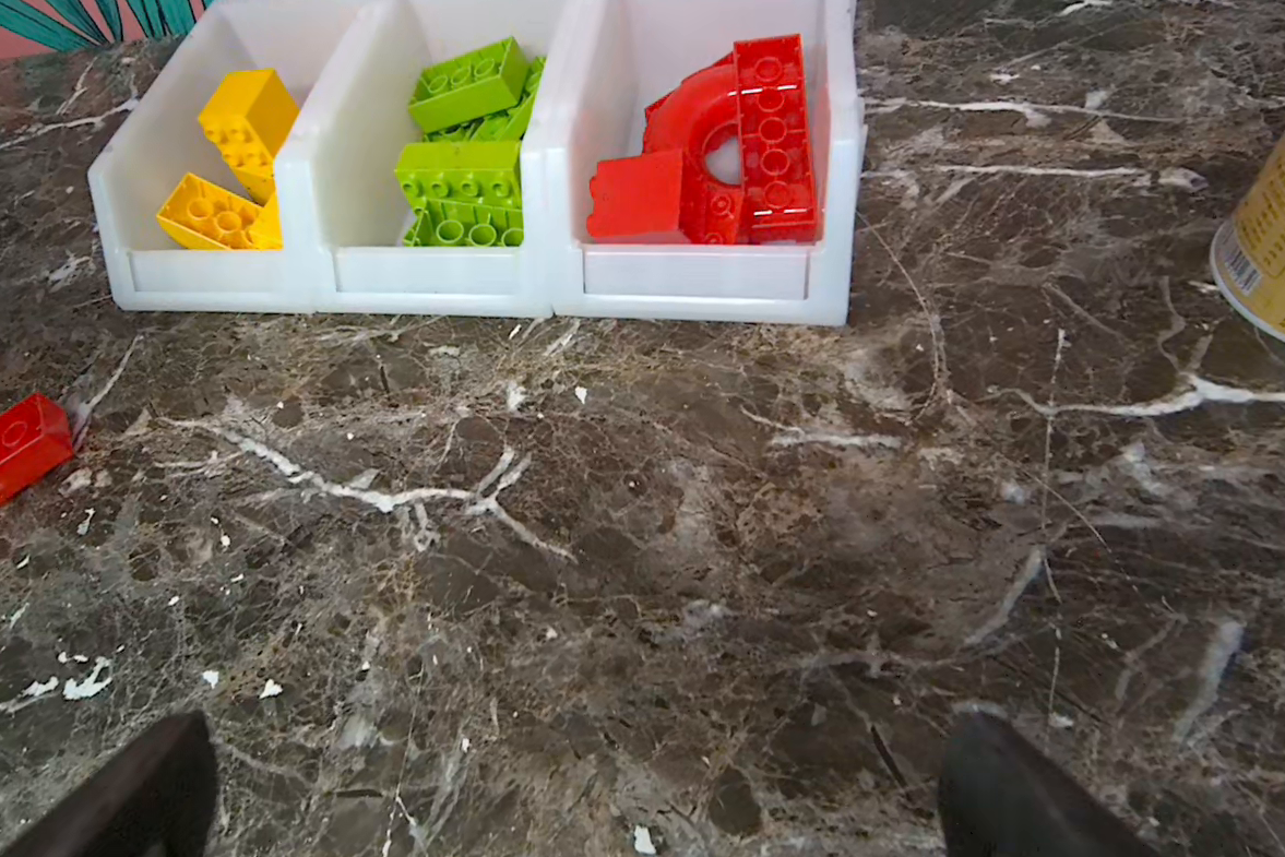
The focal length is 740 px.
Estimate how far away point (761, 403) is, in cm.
30.7
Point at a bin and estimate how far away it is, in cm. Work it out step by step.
Pixel: (699, 285)
Edge pixels: (537, 112), (864, 125)
Size in pixels = sqrt((864 - 537)^2 + (125 - 112)^2) = 327 px
Actual size: about 13.1 cm
Distance from the camera = focal length * actual size / size in pixels = 740 * 13.1 / 327 = 29.6 cm
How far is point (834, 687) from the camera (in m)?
0.243
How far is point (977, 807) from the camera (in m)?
0.086
